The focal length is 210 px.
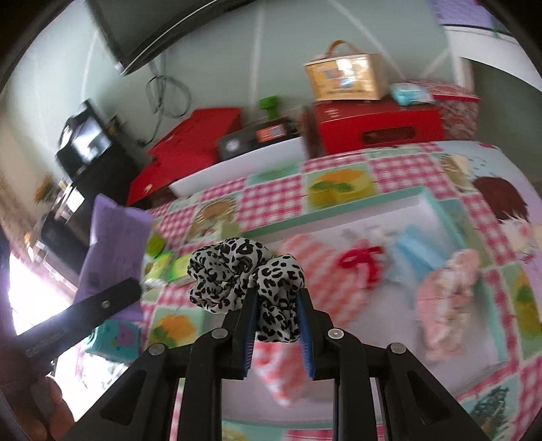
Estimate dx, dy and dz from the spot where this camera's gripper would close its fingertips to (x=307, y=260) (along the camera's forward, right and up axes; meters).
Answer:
(0.080, 0.032, 0.015)

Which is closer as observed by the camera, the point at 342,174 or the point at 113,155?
the point at 342,174

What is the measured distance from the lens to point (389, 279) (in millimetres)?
174

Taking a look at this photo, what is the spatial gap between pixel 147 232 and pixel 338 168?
316 mm

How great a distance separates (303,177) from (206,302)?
0.30m

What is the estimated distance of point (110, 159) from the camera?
0.63m

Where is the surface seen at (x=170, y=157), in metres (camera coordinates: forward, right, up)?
(0.504, -0.295, 0.230)

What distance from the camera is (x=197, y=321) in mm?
252

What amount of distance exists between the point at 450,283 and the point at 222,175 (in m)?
0.52

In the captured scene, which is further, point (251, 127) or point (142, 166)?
point (142, 166)

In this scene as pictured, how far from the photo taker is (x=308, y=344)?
0.244 ft

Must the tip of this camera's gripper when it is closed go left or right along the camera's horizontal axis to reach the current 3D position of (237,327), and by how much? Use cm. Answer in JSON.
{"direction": "left", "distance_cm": 1.7}

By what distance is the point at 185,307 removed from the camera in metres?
0.28

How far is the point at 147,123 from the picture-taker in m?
0.69

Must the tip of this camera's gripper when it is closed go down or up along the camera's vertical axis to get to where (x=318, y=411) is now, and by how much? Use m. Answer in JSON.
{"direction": "down", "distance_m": 0.116}

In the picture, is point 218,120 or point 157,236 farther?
point 218,120

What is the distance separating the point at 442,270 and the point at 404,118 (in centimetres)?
41.8

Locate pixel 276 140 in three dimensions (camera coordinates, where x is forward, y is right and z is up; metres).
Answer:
(0.441, 0.004, 0.225)

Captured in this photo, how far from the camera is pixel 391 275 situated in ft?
0.57

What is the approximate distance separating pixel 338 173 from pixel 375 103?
29.8 centimetres

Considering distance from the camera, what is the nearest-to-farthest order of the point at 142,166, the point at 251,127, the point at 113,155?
the point at 251,127 → the point at 113,155 → the point at 142,166

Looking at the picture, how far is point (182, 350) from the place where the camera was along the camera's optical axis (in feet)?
0.22

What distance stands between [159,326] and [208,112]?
678 millimetres

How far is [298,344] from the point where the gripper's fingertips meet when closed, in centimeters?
5.8

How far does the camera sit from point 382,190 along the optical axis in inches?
10.89

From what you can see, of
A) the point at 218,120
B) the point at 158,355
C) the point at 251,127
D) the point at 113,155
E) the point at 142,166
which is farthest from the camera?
the point at 142,166

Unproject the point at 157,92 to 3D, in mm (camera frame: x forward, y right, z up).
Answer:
(582, -469, 587)
